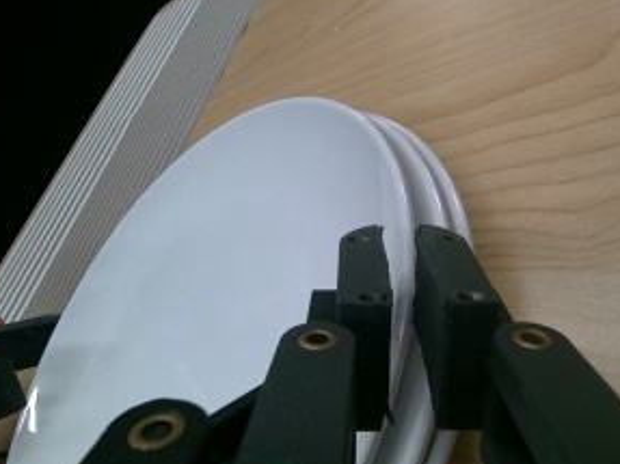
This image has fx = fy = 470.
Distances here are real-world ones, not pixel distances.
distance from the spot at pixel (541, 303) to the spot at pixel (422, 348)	5.0 centimeters
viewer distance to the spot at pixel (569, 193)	12.6 centimeters
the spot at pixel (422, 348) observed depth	8.6 centimeters
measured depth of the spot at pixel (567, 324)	10.9 centimeters
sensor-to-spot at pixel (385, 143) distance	13.0 centimeters
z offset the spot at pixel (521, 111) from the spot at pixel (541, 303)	3.5 centimeters
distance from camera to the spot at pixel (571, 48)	15.0 centimeters
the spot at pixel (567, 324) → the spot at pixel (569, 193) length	3.9 centimeters
